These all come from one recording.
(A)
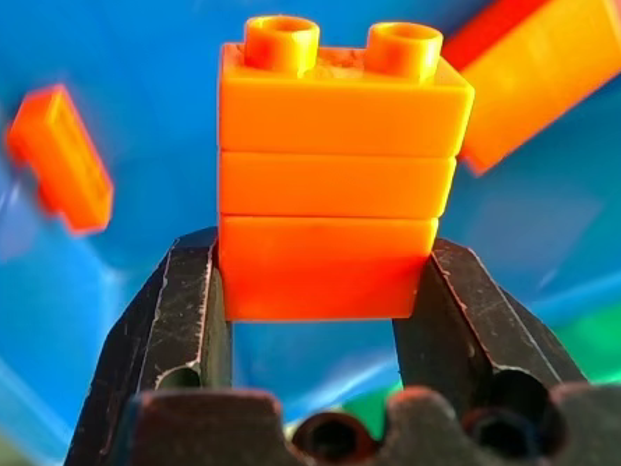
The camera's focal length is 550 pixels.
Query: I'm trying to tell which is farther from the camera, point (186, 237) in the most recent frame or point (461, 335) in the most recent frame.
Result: point (186, 237) in the most recent frame
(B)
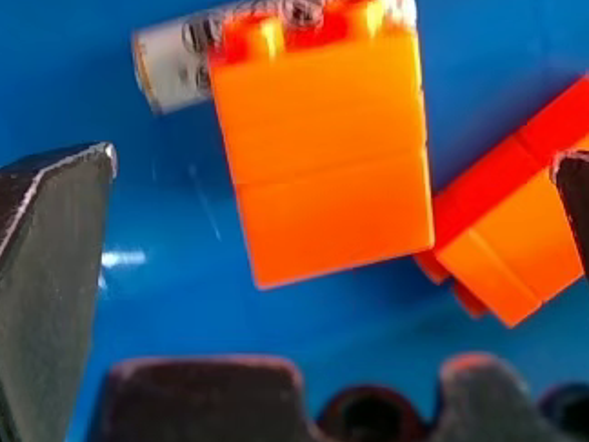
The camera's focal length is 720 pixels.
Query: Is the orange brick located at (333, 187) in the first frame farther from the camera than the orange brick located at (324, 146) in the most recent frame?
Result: no
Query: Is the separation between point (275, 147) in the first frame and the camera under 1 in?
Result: no
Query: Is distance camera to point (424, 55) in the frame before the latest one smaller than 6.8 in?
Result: yes
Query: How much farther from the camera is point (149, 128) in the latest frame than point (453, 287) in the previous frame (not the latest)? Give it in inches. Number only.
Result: 2.3
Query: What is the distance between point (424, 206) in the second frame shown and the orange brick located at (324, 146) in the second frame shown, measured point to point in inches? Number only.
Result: 0.8
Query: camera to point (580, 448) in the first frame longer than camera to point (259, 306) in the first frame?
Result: no
